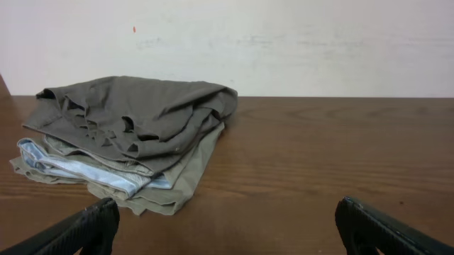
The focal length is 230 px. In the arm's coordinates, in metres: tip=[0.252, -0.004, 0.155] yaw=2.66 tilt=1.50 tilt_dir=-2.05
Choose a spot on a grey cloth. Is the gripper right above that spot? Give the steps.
Grey cloth: at (136, 120)
Spot straight below the gripper: below the picture
Error right in the picture ≈ -0.121 m
Error up in the picture ≈ 0.203 m
Picture right, in the arm's axes = (cos(yaw), sin(yaw)) = (cos(2.66), sin(2.66)) = (-0.886, 0.463)
Picture up, in the arm's axes = (-sin(yaw), cos(yaw)) = (-0.463, -0.886)
Move = error right × picture right + error up × picture up = -0.121 × (-0.886, 0.463) + 0.203 × (-0.463, -0.886) = (0.013, -0.236) m
Goal = tip + move = (0.252, -0.004) + (0.013, -0.236) = (0.265, -0.240) m
Length of the move = √(0.013² + (-0.236)²) = 0.236 m
Lined up (within 0.02 m)? 0.236 ≥ 0.02, so no
